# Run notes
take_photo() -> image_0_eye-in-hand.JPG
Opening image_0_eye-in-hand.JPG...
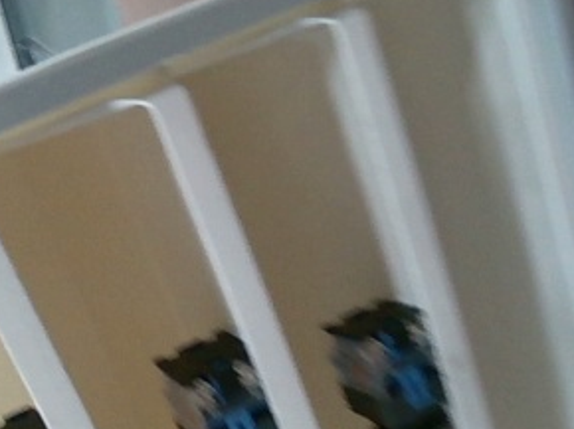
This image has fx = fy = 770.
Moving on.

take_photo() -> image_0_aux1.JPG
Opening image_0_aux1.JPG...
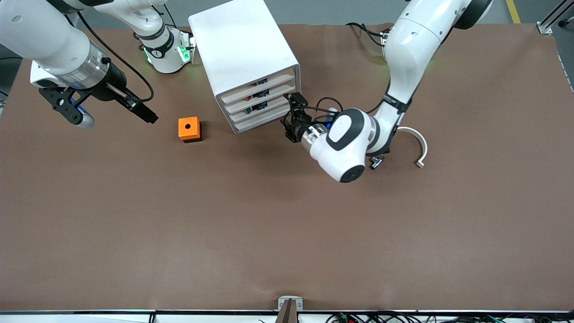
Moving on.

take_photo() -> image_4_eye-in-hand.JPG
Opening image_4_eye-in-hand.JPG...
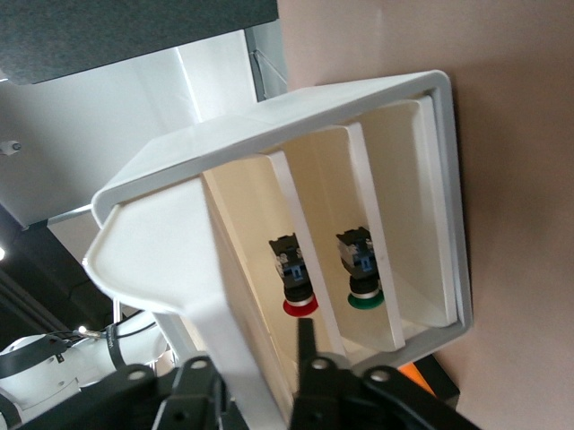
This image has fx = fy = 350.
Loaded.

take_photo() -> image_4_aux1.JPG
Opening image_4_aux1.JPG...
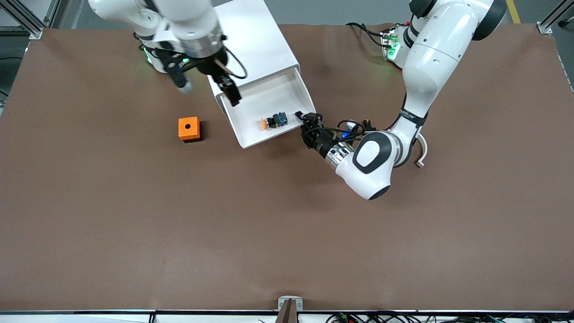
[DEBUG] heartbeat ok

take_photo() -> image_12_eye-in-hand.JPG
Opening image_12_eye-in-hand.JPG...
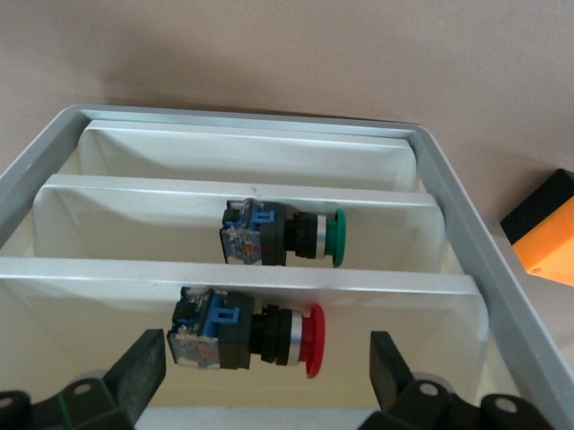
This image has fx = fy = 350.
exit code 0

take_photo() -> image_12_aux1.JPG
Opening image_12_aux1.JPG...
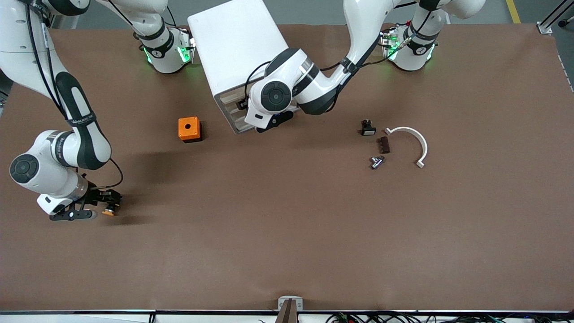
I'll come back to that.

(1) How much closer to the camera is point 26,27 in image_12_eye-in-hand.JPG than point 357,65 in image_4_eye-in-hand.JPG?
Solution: 7.4 in
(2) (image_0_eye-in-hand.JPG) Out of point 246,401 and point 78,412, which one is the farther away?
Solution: point 246,401
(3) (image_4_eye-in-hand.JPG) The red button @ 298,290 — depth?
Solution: approx. 13.4 in
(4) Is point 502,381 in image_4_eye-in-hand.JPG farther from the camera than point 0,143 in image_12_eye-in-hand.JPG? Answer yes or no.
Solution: yes
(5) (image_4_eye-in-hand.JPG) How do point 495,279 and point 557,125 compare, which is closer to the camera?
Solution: point 557,125
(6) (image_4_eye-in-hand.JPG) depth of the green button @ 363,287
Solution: approx. 13.8 in
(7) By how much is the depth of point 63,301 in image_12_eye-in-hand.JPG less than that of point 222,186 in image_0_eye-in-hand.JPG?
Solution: 2.2 in
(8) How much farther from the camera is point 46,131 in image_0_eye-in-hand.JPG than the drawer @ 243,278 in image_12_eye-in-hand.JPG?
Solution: 1.5 in
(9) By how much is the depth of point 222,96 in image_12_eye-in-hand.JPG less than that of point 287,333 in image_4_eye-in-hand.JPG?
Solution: 4.5 in
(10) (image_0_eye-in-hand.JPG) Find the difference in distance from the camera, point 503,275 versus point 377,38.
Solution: approx. 3.3 in
